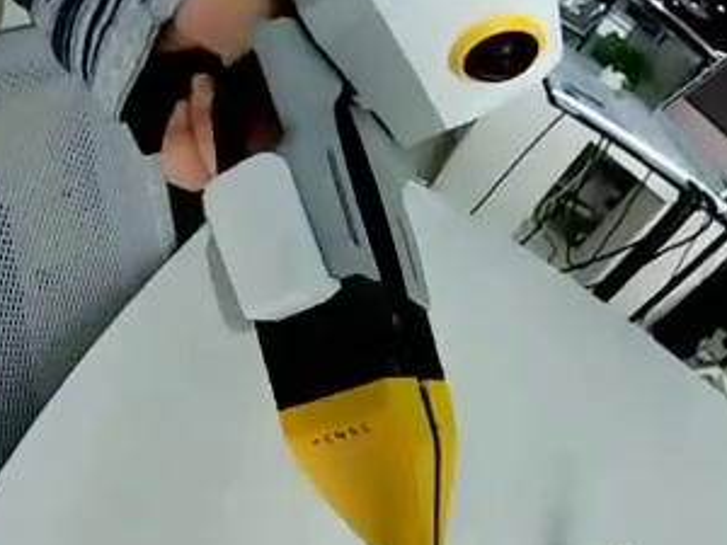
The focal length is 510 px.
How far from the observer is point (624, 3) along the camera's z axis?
3.828 m

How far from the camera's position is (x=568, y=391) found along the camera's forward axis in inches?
15.89

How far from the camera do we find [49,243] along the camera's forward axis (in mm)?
246

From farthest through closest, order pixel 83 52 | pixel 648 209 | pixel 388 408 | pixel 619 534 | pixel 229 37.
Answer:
pixel 648 209 → pixel 619 534 → pixel 83 52 → pixel 229 37 → pixel 388 408

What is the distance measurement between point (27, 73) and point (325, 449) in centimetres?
25.4

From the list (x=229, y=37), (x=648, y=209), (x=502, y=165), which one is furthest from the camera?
(x=502, y=165)

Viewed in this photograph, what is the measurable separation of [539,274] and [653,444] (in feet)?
0.693

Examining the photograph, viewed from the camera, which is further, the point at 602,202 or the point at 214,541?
the point at 602,202

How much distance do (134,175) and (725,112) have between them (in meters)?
0.729

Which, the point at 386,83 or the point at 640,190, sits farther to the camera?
the point at 640,190

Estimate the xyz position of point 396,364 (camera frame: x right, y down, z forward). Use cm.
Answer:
(0.7, 1.8, 10.2)

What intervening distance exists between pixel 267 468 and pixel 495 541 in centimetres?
14.5

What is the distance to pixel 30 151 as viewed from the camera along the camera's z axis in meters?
0.225

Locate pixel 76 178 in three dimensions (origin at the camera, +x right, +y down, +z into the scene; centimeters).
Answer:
(-16.1, -6.1, 25.6)

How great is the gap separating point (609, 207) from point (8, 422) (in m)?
2.712

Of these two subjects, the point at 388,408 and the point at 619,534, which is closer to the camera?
the point at 388,408

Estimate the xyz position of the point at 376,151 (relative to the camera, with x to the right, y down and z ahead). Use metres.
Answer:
(0.004, -0.037, 0.154)

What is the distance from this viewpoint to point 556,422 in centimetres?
36.9

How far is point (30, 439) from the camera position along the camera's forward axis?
20.1 cm

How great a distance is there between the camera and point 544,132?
1755 millimetres

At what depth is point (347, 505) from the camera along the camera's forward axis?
99mm

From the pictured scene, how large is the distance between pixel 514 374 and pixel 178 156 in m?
0.314

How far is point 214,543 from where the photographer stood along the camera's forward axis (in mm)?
207
